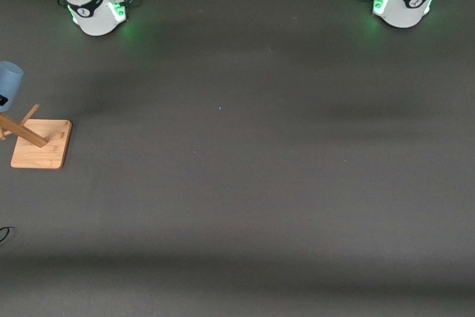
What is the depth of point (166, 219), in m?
1.039
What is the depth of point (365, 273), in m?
0.967
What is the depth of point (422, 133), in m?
1.094
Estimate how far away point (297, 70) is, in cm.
118.9
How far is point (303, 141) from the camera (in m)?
1.103
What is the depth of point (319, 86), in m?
1.164
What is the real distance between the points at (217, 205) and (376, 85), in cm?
61.8
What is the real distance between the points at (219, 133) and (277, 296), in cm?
48.6
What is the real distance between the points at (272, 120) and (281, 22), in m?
0.353
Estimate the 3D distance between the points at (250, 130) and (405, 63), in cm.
54.6
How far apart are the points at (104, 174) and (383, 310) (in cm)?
84.9
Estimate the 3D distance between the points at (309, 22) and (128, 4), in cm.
63.8
